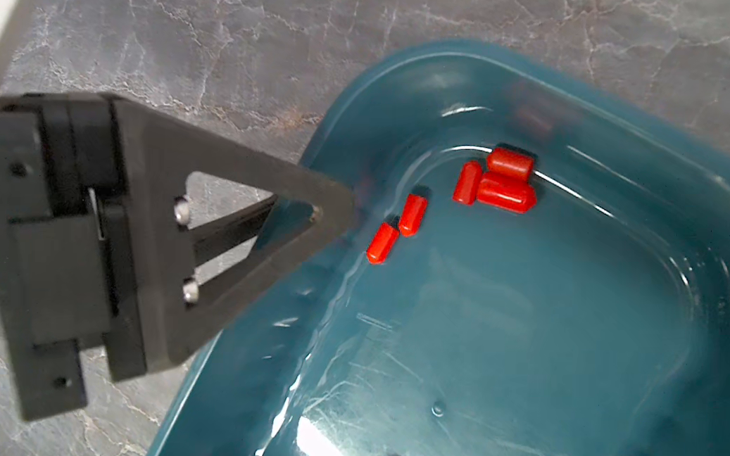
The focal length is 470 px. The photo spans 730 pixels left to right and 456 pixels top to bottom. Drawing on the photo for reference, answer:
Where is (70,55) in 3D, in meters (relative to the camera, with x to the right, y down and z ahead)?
(-0.192, -0.104, 0.322)

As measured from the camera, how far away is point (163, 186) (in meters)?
0.12

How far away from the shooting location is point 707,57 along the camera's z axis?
0.19 meters

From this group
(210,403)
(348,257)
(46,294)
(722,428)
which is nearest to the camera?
(46,294)

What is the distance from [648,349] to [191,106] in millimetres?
257

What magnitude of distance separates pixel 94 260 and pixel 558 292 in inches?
6.63

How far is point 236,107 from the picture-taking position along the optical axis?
10.57 inches

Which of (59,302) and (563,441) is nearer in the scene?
(59,302)

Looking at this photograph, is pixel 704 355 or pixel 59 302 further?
pixel 704 355

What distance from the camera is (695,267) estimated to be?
17.7 cm

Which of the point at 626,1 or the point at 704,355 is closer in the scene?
the point at 704,355

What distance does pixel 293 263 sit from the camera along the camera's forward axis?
0.510 feet

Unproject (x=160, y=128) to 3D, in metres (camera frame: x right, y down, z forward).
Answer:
(-0.049, -0.022, 0.116)

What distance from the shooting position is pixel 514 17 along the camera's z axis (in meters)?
0.22

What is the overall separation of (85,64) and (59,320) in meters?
0.26

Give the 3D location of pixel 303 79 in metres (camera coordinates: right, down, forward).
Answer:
(-0.032, -0.071, 0.255)

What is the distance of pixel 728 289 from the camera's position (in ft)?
0.54

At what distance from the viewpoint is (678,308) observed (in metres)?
0.18

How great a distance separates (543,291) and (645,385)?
0.05m

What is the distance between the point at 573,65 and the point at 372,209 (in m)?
0.10

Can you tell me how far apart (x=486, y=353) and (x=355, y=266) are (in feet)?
0.23

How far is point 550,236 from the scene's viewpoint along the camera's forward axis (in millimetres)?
200

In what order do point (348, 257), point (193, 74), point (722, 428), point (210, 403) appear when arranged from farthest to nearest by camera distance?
point (193, 74)
point (348, 257)
point (210, 403)
point (722, 428)
